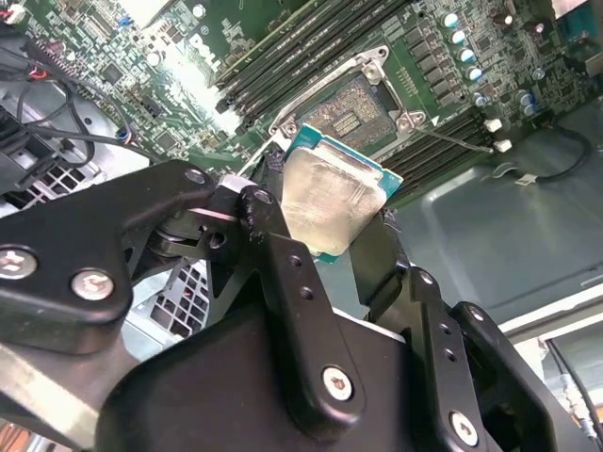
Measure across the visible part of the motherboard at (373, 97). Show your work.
Physical span ≈ 34.7 cm
Edge pixels: (112, 97), (587, 97)
Span in the image = 587 − 112 = 475 px
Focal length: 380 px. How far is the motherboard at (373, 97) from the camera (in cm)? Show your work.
Depth = focal length × physical span ÷ span in the image = 380 × 34.7 ÷ 475 = 27.8 cm
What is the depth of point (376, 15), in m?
0.240
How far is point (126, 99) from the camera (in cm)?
27.5
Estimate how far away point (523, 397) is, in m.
0.088
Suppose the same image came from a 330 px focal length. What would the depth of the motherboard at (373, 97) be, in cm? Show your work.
Depth = focal length × physical span ÷ span in the image = 330 × 34.7 ÷ 475 = 24.1 cm
